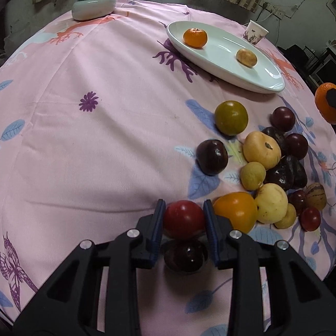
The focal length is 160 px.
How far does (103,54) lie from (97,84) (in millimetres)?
83

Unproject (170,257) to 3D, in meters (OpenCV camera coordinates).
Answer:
(0.001, 0.061, 0.097)

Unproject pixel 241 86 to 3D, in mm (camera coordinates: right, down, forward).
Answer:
(106, -119, 193)

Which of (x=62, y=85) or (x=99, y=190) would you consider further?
(x=62, y=85)

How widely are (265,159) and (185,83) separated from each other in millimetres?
138

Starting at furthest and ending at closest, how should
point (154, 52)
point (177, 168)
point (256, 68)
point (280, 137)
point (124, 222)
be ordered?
point (256, 68), point (154, 52), point (280, 137), point (177, 168), point (124, 222)

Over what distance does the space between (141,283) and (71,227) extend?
6.9 centimetres

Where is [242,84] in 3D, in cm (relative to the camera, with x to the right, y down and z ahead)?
(10.3, -11.8, 18.3)

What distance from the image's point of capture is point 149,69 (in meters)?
0.189

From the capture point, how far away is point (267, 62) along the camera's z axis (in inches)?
10.16

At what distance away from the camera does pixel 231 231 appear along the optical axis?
0.253 ft

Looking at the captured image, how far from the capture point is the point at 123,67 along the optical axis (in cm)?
18.2

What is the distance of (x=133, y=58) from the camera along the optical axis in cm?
19.4

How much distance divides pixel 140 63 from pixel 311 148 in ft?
1.098

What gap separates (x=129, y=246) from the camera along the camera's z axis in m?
0.072

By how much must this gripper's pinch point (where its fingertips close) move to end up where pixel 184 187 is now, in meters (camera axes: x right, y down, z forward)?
(0.002, -0.015, 0.005)

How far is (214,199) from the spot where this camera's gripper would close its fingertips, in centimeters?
3.0

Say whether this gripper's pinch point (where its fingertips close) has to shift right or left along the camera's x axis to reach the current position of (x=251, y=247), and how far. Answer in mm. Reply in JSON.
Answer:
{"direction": "right", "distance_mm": 27}

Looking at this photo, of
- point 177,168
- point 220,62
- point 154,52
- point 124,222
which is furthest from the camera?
point 220,62

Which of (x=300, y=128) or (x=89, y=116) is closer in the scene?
(x=89, y=116)

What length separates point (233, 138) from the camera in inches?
6.67

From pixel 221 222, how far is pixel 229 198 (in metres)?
0.030

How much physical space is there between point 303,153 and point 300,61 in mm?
1273

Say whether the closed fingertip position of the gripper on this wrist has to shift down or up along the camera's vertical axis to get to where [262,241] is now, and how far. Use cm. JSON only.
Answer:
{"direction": "down", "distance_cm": 4.4}

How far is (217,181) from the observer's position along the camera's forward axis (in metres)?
0.144

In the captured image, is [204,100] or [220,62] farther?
[220,62]

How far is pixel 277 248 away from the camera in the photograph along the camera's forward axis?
5.7cm
